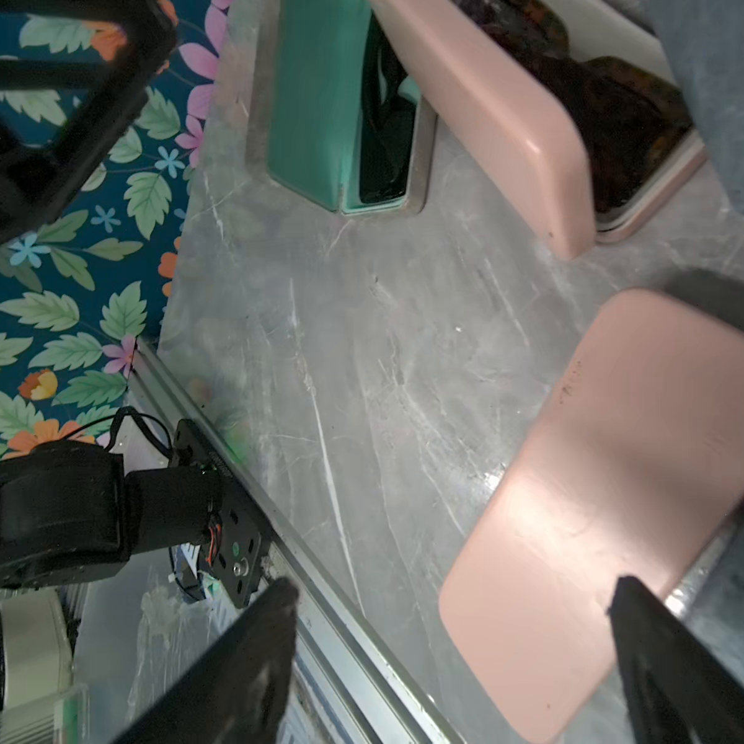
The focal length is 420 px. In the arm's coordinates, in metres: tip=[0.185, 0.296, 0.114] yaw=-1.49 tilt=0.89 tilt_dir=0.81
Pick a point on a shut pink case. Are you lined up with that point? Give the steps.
Shut pink case: pixel (620, 501)
Where the gripper would land if it went straight down: (568, 540)
Error right in the image ≈ 0.019 m
Error up in the image ≈ 0.014 m
Image right, in the arm's axes = (cos(yaw), sin(yaw)) = (cos(-1.49), sin(-1.49)) = (0.081, -0.997)
Image up, in the arm's axes = (-sin(yaw), cos(yaw)) = (0.997, 0.081)
Move = error right · image right + error up · image up = 0.019 · (0.081, -0.997) + 0.014 · (0.997, 0.081) = (0.015, -0.018) m
Goal = tip + move = (0.185, 0.296) + (0.015, -0.018) = (0.200, 0.278) m
Distance to move = √(0.015² + (-0.018)²) = 0.023 m
Lined up (within 0.02 m)? 0.023 ≥ 0.02, so no
